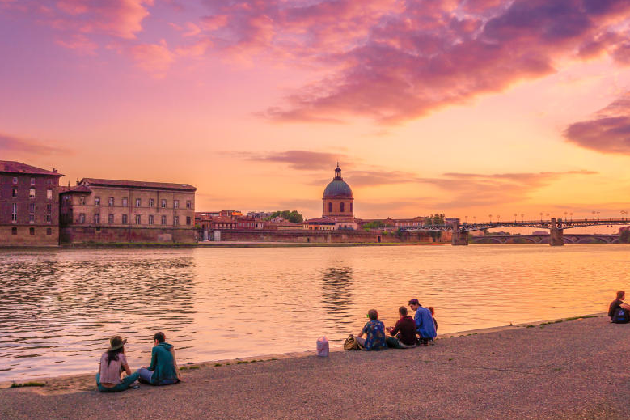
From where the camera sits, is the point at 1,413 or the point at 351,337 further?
the point at 351,337

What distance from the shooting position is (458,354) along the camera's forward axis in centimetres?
1404

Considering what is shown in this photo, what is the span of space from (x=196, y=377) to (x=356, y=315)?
14.0 metres

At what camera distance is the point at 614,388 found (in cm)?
1018

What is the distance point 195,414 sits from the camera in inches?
358

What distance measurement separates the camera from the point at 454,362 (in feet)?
42.7

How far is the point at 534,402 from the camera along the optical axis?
9.42 meters

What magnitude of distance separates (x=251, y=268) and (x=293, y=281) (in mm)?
18393

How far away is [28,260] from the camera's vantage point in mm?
71938

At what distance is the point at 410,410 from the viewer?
908 cm

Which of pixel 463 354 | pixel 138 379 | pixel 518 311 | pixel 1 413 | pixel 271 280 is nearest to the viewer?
pixel 1 413

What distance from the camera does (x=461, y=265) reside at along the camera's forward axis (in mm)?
72493

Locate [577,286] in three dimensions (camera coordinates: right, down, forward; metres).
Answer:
(19.56, 5.67, 41.59)

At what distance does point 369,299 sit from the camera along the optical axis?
32.5 metres

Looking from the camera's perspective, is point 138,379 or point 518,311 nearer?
point 138,379

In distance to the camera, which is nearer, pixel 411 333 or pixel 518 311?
pixel 411 333

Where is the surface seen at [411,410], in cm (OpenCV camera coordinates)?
(156, 325, 908)

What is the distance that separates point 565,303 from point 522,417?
2425 centimetres

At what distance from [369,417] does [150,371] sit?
491cm

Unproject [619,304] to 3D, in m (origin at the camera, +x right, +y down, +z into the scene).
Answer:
(10.49, 3.26, 19.19)

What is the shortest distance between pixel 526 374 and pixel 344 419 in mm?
4873

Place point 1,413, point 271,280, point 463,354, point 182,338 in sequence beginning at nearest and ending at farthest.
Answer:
1. point 1,413
2. point 463,354
3. point 182,338
4. point 271,280

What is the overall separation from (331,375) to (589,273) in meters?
51.2
